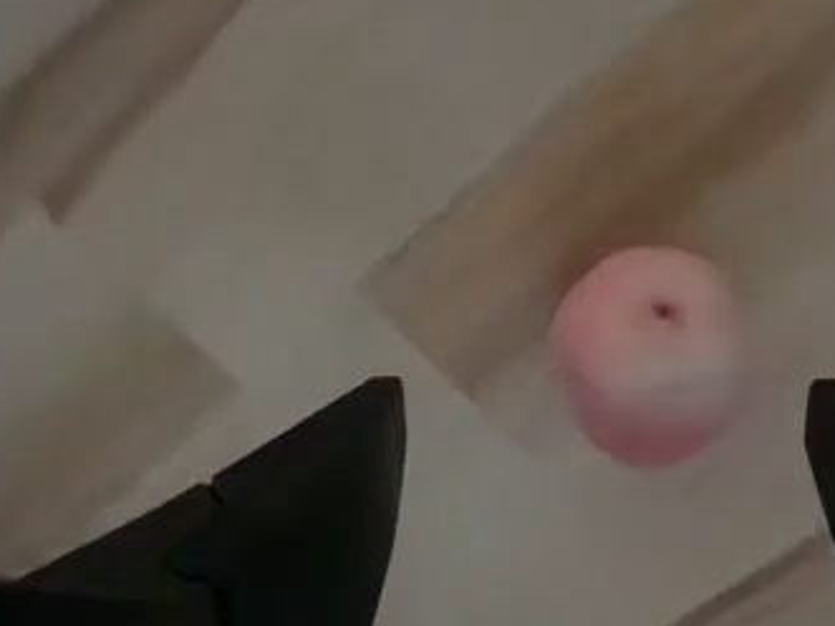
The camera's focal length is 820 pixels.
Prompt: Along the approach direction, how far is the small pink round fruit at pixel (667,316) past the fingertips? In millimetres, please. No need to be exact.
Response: About 11mm.

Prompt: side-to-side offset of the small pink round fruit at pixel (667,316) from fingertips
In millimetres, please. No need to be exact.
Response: Right: 9mm.

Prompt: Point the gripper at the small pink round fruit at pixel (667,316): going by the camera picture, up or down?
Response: Up.

